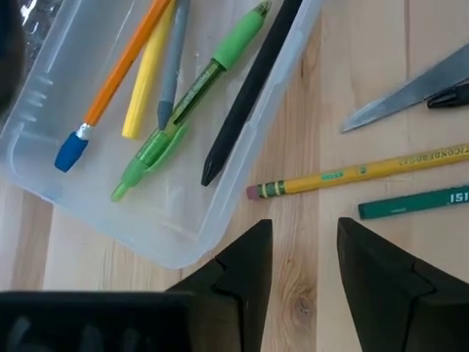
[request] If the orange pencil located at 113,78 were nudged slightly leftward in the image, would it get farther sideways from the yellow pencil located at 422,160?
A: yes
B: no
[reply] A
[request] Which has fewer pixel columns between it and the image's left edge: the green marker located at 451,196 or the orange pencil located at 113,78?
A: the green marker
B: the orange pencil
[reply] B
